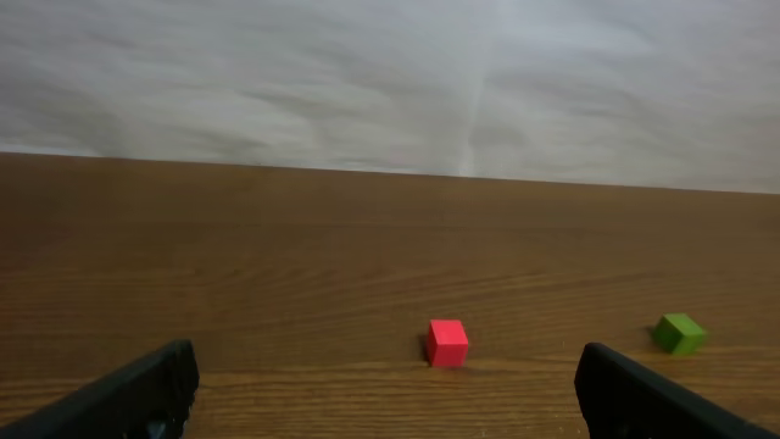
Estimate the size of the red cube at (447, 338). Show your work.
Actual size ≈ 3.7 cm
Edge pixels: (447, 320), (447, 366)
Apparent size = 366 - 320 = 46 px
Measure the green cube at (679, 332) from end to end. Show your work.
Actual size ≈ 3.7 cm
Edge pixels: (665, 349), (691, 319)
Apparent size = sqrt((691 - 665)^2 + (349 - 319)^2) = 40 px
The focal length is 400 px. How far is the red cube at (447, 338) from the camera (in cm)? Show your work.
Distance = focal length * actual size / apparent size = 400 * 3.7 / 46 = 32.2 cm
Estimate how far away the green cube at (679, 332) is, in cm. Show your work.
Distance = focal length * actual size / apparent size = 400 * 3.7 / 40 = 37.0 cm
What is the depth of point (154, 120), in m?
0.577
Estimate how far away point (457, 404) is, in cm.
29.2
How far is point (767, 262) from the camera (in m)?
0.546
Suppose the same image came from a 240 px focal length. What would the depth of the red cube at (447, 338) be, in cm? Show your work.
Distance = focal length * actual size / apparent size = 240 * 3.7 / 46 = 19.3 cm
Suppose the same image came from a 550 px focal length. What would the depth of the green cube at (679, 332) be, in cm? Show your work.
Distance = focal length * actual size / apparent size = 550 * 3.7 / 40 = 50.9 cm
